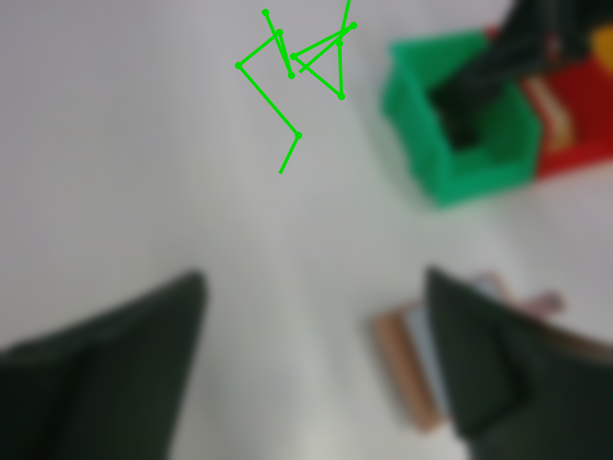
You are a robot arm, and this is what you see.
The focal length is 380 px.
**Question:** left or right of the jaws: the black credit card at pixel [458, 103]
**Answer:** right

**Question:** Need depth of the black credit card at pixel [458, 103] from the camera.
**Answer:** 0.42 metres

